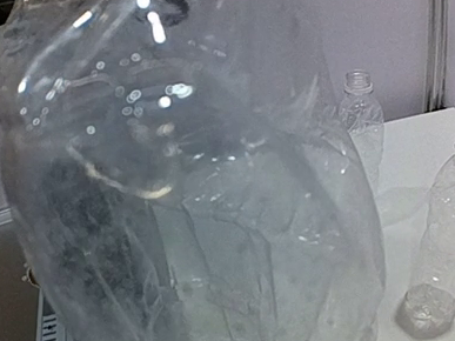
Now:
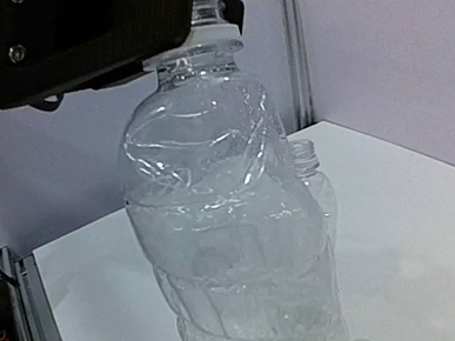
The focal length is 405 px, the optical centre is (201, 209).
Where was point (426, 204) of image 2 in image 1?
out of view
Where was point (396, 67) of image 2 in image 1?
out of view
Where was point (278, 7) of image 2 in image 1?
out of view
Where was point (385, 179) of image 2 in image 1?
out of view
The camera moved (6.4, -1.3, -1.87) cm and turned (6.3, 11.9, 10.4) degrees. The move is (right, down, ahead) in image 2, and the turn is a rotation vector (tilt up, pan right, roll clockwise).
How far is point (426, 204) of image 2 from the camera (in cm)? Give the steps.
In image 1: out of view, so can't triangulate
Estimated depth ≈ 54.2 cm
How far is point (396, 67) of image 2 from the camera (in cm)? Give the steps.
In image 1: out of view, so can't triangulate
Estimated depth ≈ 64.8 cm
